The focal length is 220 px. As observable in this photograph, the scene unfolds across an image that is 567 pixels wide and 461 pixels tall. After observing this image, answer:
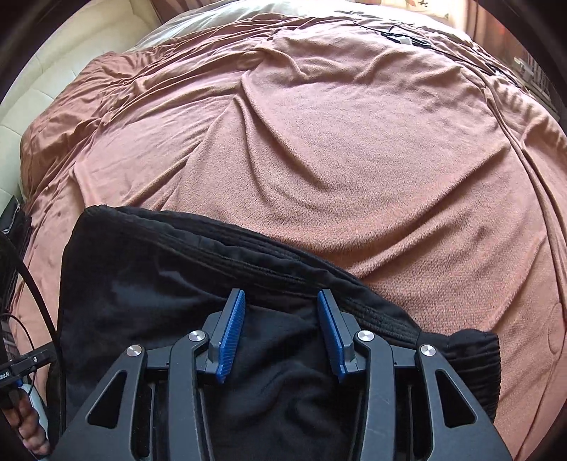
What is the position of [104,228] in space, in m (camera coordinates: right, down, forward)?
(-0.150, -0.009, 0.148)

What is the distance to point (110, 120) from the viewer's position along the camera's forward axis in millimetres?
290

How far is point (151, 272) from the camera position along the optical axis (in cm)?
14.1

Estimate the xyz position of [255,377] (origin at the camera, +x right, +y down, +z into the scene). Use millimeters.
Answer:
(-14, 74, 103)

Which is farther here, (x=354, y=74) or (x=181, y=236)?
(x=354, y=74)

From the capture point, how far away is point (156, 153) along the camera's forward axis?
203mm

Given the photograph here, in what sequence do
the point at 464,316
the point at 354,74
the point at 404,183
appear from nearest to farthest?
the point at 464,316
the point at 404,183
the point at 354,74

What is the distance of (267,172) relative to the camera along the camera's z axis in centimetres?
15.4

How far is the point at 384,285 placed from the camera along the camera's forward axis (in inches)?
4.50

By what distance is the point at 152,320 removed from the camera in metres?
0.13

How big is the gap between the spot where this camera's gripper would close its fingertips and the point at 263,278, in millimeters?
21

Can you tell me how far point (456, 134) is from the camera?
0.487 ft

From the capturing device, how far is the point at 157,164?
0.19m

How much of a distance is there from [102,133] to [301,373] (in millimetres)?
474

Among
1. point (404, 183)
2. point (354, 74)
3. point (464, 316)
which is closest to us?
point (464, 316)

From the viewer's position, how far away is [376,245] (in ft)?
0.40

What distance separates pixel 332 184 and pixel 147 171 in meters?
0.18

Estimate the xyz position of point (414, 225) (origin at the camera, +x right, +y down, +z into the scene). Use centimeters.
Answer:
(8.2, -0.8, 12.1)

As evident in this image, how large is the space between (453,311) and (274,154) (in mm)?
162

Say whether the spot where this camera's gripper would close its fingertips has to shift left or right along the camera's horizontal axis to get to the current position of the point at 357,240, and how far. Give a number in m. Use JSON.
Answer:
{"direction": "right", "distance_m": 0.042}

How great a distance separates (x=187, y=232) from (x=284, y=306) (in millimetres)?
77

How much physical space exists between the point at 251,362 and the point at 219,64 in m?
0.39

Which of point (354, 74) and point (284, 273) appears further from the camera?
point (354, 74)

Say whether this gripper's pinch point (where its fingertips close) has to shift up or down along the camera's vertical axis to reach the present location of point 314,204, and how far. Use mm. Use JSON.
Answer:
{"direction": "up", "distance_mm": 58}

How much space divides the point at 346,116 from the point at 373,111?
31 millimetres

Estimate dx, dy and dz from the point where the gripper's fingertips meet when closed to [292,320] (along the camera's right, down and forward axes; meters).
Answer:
(0.005, 0.006, -0.017)
